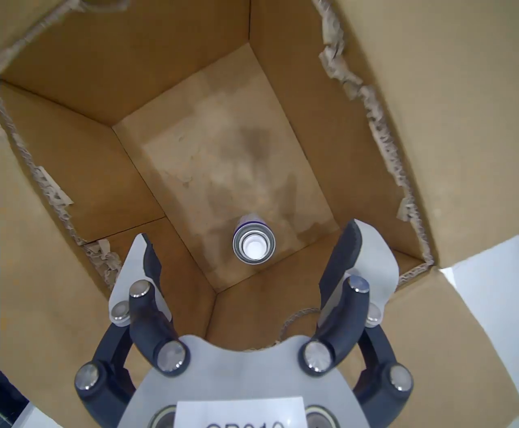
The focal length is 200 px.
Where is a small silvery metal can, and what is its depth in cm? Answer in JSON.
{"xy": [253, 240], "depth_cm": 18.9}
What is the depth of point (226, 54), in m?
0.251
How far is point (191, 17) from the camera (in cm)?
17.4
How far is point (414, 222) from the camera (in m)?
0.144
